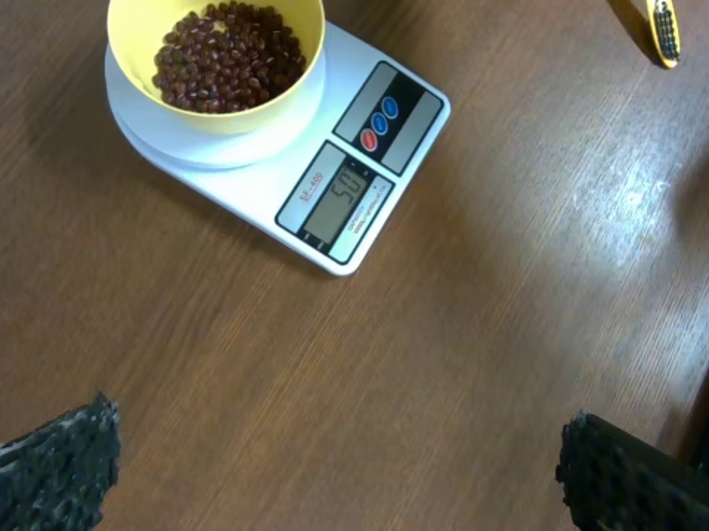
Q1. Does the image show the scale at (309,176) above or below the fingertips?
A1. Above

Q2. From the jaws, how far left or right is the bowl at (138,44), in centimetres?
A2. Left by 12.4 cm

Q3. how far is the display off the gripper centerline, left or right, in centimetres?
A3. Right by 0.1 cm

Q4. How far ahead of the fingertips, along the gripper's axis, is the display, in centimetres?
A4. 24.2 cm

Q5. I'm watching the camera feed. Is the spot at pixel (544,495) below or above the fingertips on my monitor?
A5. Below

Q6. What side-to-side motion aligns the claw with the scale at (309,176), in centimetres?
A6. Left by 2.5 cm

